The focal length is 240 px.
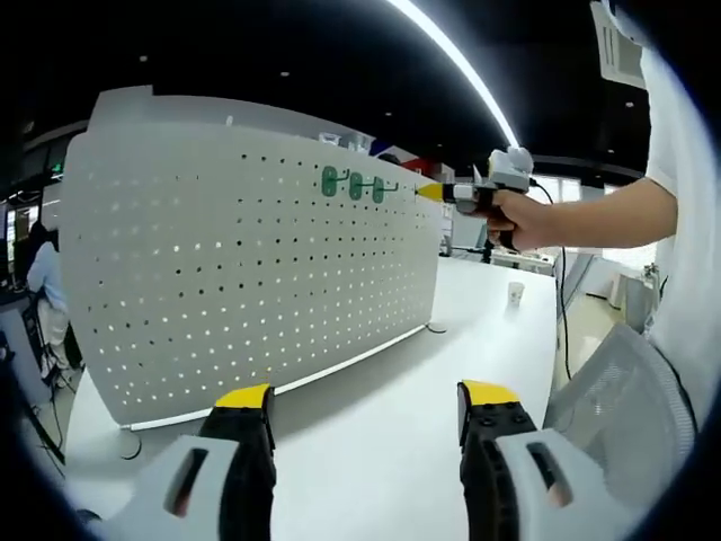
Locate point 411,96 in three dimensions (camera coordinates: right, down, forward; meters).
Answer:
(0.618, -2.344, 2.429)

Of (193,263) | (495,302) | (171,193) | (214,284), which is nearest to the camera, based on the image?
(171,193)

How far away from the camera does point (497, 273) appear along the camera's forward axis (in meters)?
1.489

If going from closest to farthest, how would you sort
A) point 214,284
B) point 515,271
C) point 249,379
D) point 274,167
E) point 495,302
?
point 214,284 < point 274,167 < point 249,379 < point 495,302 < point 515,271

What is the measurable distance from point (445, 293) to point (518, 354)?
505mm

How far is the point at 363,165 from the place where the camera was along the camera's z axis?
14.10 inches

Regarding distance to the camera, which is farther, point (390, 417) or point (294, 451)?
point (390, 417)

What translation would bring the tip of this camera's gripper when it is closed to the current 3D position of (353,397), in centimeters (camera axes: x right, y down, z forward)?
(-1.5, 13.8, 21.1)

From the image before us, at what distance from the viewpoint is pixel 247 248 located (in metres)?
0.259

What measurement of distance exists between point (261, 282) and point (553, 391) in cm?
57.0

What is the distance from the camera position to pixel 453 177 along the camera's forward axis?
15.998ft

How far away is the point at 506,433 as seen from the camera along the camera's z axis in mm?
58

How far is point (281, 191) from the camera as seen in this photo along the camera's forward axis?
0.897 ft

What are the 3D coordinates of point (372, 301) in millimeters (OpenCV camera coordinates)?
(14, 48, 439)

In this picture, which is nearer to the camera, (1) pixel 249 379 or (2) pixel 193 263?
(2) pixel 193 263

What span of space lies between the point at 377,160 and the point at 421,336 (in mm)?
408

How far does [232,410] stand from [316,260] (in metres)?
0.272

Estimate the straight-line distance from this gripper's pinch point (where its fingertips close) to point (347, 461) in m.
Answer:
0.189

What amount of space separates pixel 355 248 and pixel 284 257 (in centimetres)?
12.5

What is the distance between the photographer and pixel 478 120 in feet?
9.304

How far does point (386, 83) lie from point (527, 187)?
287.6 cm

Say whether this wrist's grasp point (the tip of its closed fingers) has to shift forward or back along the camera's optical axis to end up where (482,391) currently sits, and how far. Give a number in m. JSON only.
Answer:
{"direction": "back", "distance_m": 0.034}

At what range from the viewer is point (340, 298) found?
382 mm

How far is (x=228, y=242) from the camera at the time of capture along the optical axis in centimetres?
24.0

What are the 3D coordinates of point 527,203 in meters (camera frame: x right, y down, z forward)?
(0.237, -0.105, 0.275)

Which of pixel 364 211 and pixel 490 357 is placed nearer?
pixel 364 211

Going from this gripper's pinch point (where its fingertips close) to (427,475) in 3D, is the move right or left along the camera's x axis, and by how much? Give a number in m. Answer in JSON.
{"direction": "right", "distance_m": 0.074}
